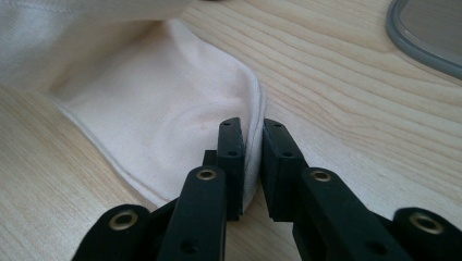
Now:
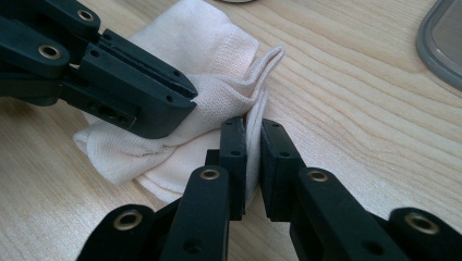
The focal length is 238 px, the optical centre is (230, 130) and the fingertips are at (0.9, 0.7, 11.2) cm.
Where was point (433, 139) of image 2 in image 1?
[404, 112]
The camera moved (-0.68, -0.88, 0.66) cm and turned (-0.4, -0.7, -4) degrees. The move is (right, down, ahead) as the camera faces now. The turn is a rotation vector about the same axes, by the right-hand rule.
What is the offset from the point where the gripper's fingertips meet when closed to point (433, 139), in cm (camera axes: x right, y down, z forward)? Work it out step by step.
Same point in image 1: (404, 112)
Lens distortion: small
With the camera's turn undone = (404, 112) rotated by (0.4, 0.7, 4) degrees = (409, 123)
Disparity in x = 409 − 433 = -24 px
Pixels from centre = 409 − 230 = 179 px
Depth = (focal length × move right − pixels from centre × move ahead) ÷ disparity = (238 × (-0.68) − 179 × 0.66) ÷ (-24) = (-161.84 − 118.14) ÷ (-24) = -279.98 ÷ (-24) = 11.7 cm
Right of the camera = (x − centre x) × depth ÷ focal length = (433 − 230) × 11.7 ÷ 238 = 10.0 cm
Down from the camera = (y − centre y) × depth ÷ focal length = (139 − 130) × 11.7 ÷ 238 = 0.4 cm
Offset = (right, down, depth) − fingertips = (10.0, 0.4, 11.7) − (0.9, 0.7, 11.2) = (9.1, -0.3, 0.5) cm
Would closing now pinch that exact spot? no
